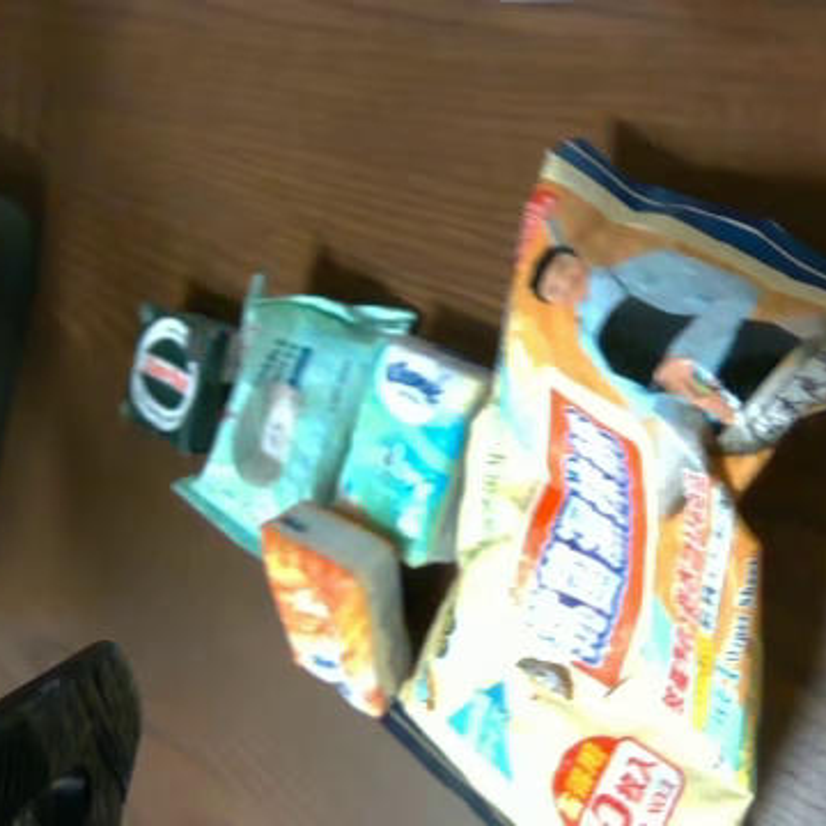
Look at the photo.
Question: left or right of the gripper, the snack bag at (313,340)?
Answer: Left.

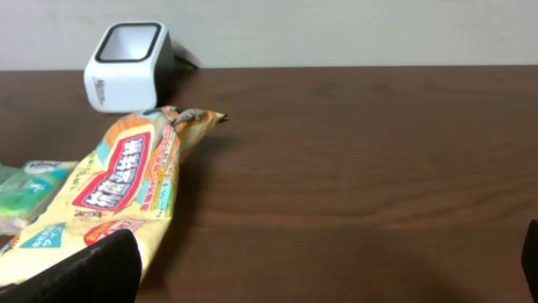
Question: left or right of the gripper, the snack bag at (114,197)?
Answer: Left.

